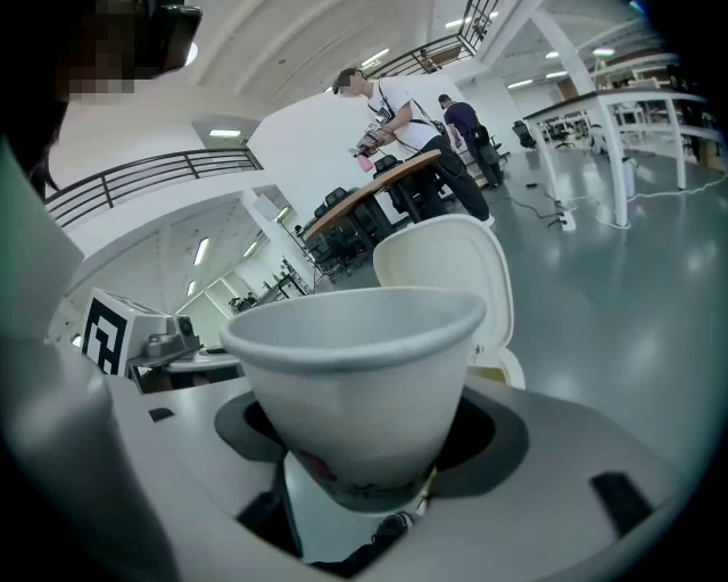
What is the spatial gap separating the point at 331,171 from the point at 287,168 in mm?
1032

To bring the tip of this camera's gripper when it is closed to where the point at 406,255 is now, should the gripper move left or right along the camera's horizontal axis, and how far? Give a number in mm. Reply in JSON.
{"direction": "right", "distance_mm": 63}

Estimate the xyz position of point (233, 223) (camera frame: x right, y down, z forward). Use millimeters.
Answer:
(-3514, -1829, 3808)

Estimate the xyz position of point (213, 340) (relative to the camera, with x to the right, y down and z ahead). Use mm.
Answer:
(-6298, 2044, 5681)

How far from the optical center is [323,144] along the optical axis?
8.160 ft

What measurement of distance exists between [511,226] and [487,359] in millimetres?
1402

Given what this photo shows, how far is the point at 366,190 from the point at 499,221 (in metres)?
1.356

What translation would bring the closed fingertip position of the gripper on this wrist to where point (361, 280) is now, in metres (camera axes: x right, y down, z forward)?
(-0.037, -0.189, 1.976)

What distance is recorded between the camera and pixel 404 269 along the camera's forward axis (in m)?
0.244

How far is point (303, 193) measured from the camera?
10.357 ft

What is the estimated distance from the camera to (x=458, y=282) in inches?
8.21

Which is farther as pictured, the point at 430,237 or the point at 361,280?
the point at 361,280

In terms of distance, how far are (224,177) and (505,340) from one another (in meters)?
3.871

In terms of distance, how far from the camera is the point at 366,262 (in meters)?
2.545

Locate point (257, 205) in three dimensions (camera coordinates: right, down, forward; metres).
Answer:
(-1.565, -1.262, 2.134)

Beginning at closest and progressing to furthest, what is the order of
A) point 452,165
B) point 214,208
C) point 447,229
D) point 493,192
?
point 447,229, point 452,165, point 493,192, point 214,208

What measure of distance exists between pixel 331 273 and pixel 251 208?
75.52 inches

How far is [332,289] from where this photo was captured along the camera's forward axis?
2.444 m

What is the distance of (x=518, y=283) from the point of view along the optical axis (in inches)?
27.77

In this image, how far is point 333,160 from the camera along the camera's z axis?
2.623 meters

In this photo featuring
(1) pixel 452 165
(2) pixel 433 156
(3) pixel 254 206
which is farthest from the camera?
(3) pixel 254 206

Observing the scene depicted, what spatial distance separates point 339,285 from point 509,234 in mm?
1994

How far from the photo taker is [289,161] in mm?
2802

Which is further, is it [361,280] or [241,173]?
[241,173]

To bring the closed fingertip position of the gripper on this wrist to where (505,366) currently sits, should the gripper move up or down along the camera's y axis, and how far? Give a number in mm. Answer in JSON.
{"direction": "down", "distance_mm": 58}

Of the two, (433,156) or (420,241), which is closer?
(420,241)

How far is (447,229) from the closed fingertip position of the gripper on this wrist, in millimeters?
170
